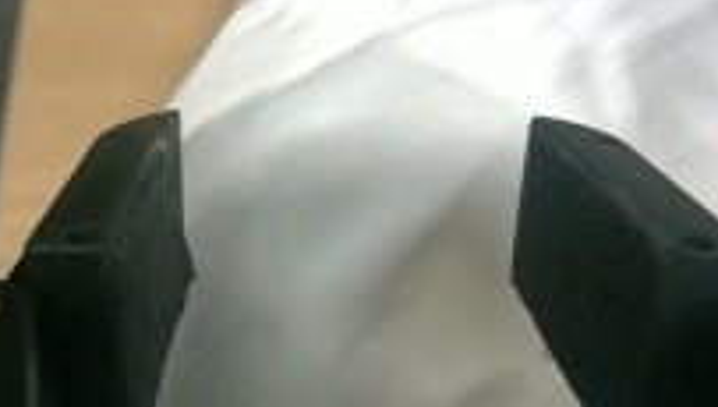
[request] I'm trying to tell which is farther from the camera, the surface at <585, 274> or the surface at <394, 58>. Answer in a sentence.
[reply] Seen from the camera, of the surface at <585, 274> and the surface at <394, 58> the further one is the surface at <394, 58>.
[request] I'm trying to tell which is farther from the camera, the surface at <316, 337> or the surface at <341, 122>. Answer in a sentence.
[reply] Seen from the camera, of the surface at <316, 337> and the surface at <341, 122> the further one is the surface at <341, 122>.
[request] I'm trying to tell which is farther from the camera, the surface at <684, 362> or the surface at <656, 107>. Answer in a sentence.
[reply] Seen from the camera, of the surface at <684, 362> and the surface at <656, 107> the further one is the surface at <656, 107>.
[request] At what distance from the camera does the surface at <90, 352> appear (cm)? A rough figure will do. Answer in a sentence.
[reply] The surface at <90, 352> appears at a camera distance of 8 cm.
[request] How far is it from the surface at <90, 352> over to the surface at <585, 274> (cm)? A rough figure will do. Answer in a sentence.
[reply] distance from the surface at <90, 352> to the surface at <585, 274> is roughly 6 cm
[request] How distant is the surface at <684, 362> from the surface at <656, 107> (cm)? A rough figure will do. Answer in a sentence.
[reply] Between the surface at <656, 107> and the surface at <684, 362>, the distance is 19 cm.
